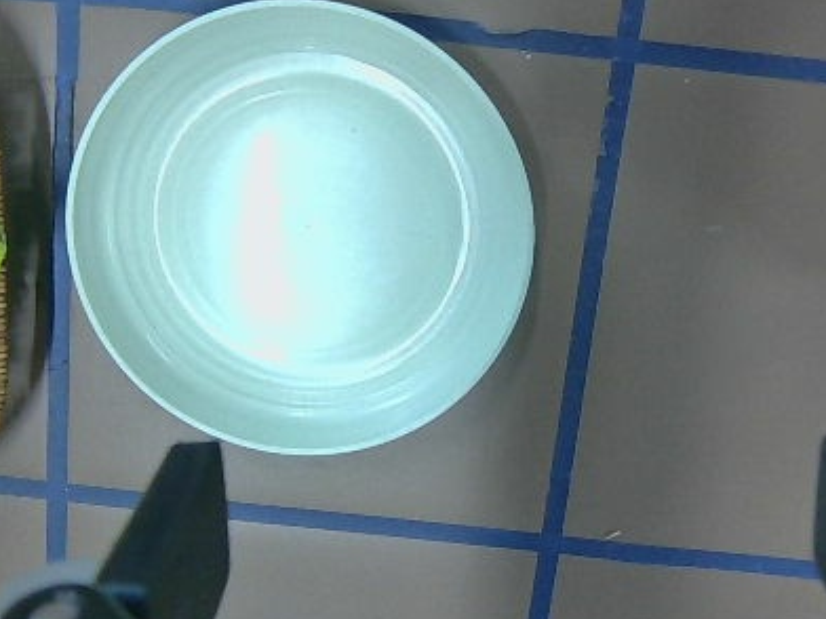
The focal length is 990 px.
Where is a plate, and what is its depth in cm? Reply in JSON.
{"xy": [302, 220], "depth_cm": 43.2}
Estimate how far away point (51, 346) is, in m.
0.457
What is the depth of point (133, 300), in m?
0.433
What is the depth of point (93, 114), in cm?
40.2
